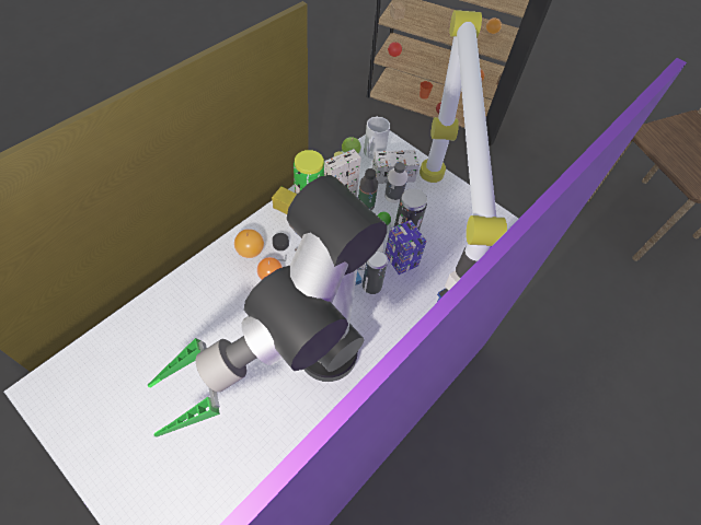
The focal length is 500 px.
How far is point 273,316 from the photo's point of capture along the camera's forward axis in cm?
70.8

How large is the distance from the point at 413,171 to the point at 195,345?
911 millimetres

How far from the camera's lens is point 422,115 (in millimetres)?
2820

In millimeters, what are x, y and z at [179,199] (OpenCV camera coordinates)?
(-584, -215, 1708)

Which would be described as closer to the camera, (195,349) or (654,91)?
(195,349)

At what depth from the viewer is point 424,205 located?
1313mm

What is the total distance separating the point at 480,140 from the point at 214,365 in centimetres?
70.2

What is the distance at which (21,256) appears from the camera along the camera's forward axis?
1.37 m

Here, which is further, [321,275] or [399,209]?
[399,209]

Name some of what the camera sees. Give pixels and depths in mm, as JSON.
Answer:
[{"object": "box", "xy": [389, 160], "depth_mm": 1485}, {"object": "can", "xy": [375, 272], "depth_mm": 1223}, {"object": "bottle", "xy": [368, 188], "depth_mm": 1384}]

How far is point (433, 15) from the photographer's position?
255.9 centimetres

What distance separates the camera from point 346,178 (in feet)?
4.52

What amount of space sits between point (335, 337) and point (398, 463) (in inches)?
48.43

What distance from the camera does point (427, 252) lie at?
1403 millimetres

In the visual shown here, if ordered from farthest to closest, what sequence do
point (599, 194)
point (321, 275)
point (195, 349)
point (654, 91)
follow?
point (599, 194) > point (654, 91) > point (195, 349) > point (321, 275)

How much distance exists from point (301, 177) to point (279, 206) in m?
0.12

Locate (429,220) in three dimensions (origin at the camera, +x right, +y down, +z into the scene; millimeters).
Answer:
(232, -123, 1465)

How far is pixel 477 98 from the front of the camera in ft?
3.62
